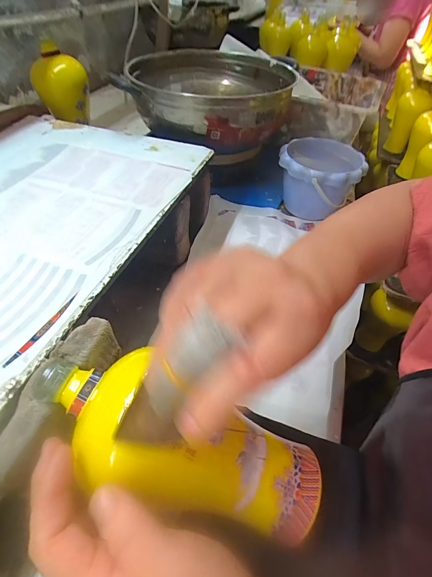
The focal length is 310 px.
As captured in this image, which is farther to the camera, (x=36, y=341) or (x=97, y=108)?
(x=97, y=108)

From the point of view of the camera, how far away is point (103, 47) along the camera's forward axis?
3.491ft

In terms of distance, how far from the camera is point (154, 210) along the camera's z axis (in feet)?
1.27

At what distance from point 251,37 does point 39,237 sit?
192.1 centimetres

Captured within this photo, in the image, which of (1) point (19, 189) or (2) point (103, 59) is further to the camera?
(2) point (103, 59)

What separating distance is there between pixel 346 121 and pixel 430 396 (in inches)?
27.27

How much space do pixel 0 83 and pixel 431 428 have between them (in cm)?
105.3

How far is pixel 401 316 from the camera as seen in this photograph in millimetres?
662

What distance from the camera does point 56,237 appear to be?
13.90 inches

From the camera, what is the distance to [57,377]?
213 mm

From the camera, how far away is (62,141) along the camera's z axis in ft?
1.71

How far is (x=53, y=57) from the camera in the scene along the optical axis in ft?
1.86

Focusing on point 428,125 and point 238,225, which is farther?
point 428,125

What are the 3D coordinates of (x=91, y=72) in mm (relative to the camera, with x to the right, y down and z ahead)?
(-407, -705, 1005)

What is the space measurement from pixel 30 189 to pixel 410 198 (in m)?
0.46

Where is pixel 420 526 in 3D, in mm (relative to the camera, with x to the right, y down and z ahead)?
(131, 152, 196)

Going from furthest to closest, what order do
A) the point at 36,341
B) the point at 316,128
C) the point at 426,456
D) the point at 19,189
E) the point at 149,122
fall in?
the point at 316,128
the point at 149,122
the point at 19,189
the point at 36,341
the point at 426,456

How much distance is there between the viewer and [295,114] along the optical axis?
74.8 cm

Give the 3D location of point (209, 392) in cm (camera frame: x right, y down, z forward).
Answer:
(-0.3, 4.5, 13.4)

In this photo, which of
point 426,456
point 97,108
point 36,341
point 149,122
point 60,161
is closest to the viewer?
point 426,456

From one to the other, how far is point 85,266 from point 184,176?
209 millimetres

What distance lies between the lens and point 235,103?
487 mm

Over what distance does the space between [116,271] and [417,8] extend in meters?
2.40
